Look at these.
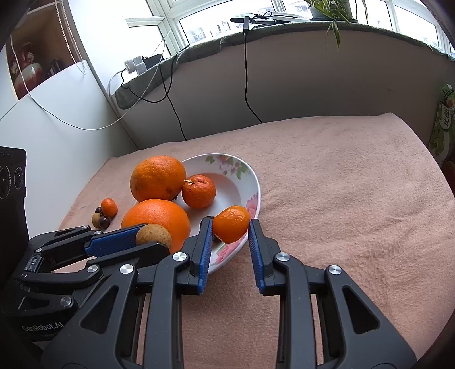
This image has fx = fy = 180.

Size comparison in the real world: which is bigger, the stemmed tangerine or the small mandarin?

The stemmed tangerine

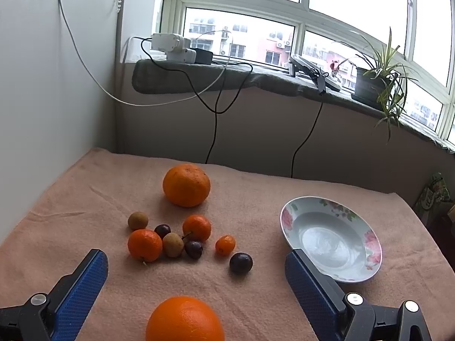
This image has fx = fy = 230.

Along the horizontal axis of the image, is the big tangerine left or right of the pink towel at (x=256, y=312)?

Left

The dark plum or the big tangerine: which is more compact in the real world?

The dark plum

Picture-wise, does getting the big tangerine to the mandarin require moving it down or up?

Down

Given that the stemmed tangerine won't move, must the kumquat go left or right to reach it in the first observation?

Right

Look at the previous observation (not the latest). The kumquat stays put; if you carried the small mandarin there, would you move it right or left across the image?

Left

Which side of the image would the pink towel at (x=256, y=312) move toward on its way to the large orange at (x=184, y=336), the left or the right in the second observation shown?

Left

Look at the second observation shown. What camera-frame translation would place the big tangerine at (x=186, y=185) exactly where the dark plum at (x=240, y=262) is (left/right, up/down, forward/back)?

Right 6 centimeters, down 9 centimeters and back 8 centimeters

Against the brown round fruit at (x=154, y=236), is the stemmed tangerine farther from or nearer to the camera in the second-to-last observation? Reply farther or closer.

Farther

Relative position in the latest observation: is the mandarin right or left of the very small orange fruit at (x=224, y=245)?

Left

